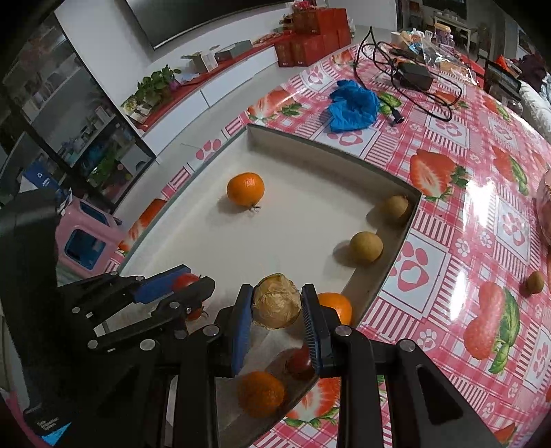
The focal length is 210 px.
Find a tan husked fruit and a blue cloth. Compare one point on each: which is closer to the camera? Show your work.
Tan husked fruit: at (277, 305), depth ≈ 10.0 cm
Blue cloth: at (353, 105), depth ≈ 24.7 cm
Comparison: 10.0 < 24.7
Closer to the camera: tan husked fruit
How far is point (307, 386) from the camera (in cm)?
11.2
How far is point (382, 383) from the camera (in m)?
0.116
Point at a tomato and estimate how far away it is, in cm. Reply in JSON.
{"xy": [300, 360], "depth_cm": 12.7}
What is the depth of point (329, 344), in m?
0.072
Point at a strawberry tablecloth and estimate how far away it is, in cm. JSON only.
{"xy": [448, 193], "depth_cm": 17.0}
